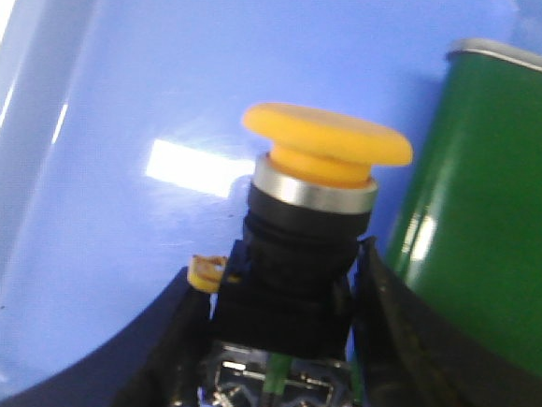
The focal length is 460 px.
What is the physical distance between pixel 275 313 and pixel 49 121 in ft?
0.608

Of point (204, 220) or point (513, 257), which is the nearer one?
point (513, 257)

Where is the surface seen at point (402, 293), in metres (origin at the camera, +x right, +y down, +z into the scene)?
(0.029, 0.020, 0.100)

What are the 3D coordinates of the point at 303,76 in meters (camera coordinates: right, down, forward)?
(0.017, -0.067, 0.239)

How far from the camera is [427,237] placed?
18.4 cm

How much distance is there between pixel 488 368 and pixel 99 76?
22.6 centimetres

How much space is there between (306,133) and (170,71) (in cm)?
16.1

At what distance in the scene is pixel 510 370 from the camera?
2.90 inches

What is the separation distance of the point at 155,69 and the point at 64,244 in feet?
0.337

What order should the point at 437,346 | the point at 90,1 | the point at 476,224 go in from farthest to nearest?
the point at 90,1 → the point at 476,224 → the point at 437,346

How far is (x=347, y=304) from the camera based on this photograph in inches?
4.39

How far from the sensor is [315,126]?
100 mm

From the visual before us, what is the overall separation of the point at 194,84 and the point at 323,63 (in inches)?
2.70

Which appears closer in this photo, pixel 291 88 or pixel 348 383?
pixel 348 383

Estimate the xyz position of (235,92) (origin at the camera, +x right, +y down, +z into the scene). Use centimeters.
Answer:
(-1.8, -5.8, 24.0)

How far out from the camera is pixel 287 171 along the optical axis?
104 millimetres

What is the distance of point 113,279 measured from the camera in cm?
24.5

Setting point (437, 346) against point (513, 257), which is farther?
point (513, 257)

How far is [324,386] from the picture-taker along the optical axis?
0.109 metres

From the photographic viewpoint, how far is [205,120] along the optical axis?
0.789 feet

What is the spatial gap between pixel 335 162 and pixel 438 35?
168mm

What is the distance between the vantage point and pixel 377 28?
0.237 metres

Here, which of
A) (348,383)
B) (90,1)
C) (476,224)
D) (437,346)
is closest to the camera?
(437,346)
